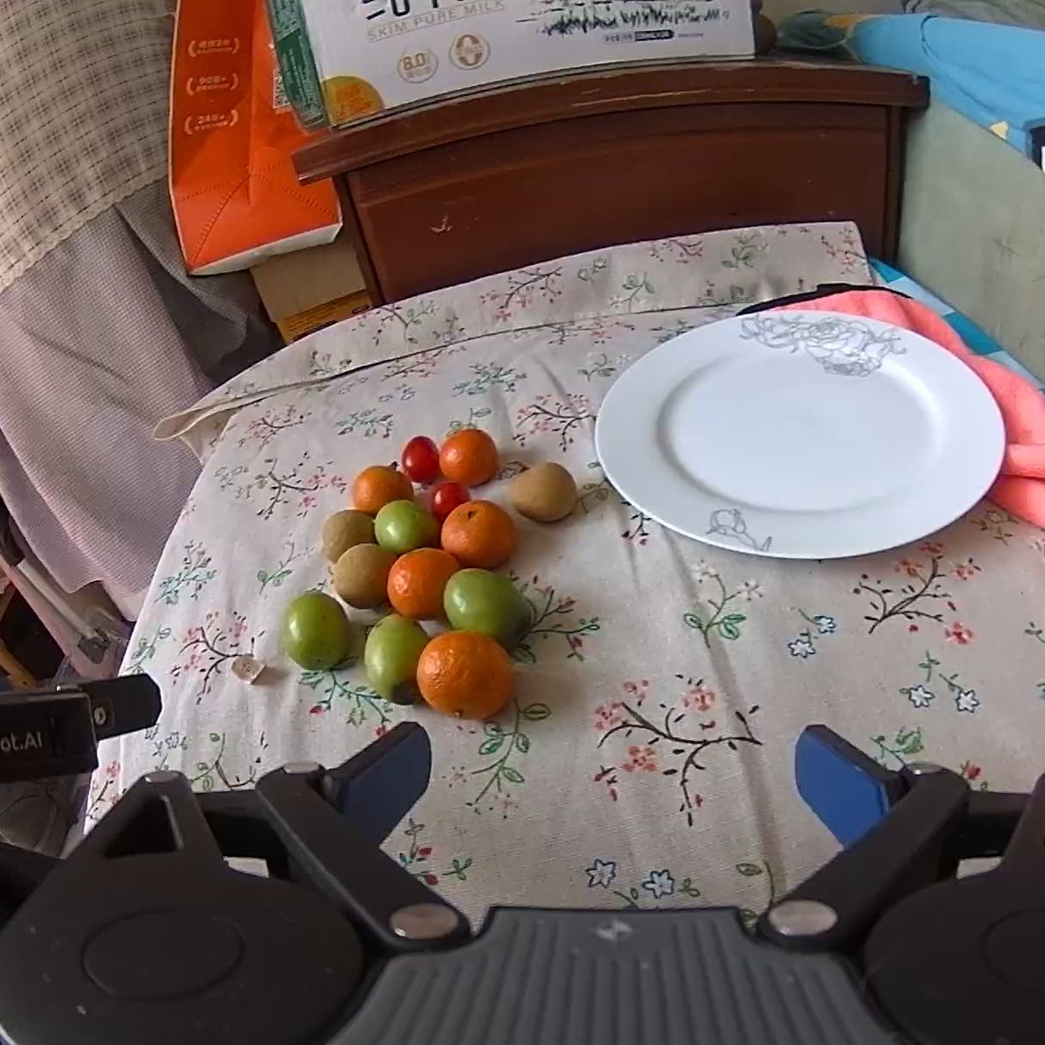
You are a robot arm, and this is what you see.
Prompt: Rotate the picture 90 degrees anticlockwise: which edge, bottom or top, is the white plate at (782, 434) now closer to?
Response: Top.

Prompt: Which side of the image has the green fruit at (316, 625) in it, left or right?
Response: Left.

